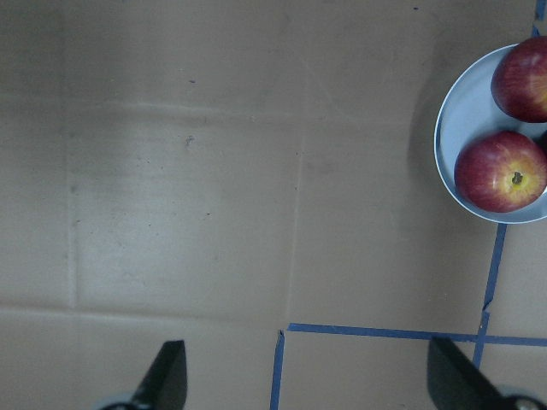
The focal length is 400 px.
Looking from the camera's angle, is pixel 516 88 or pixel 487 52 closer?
pixel 516 88

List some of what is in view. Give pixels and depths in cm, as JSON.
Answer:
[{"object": "pale blue-grey plate", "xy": [461, 129], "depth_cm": 41.6}]

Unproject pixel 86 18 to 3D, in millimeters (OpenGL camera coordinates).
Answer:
(-190, 190, -400)

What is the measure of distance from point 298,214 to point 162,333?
213 millimetres

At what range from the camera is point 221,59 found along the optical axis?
1.338 feet

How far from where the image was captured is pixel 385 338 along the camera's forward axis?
0.469 metres

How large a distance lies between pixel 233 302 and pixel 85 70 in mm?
296

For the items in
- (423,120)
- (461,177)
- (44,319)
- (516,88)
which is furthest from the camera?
(44,319)

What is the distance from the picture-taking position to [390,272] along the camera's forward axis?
17.83 inches

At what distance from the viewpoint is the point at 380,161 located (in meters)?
0.429

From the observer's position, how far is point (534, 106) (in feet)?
1.168

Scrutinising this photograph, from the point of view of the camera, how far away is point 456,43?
406 millimetres

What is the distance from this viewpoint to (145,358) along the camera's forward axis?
47.2 cm

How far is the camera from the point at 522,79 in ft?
1.152

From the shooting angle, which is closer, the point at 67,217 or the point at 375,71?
the point at 375,71

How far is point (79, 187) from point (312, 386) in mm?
356

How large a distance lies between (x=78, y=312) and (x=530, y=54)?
53.3 centimetres

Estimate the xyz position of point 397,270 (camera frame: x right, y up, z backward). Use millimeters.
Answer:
(140, -73, -453)
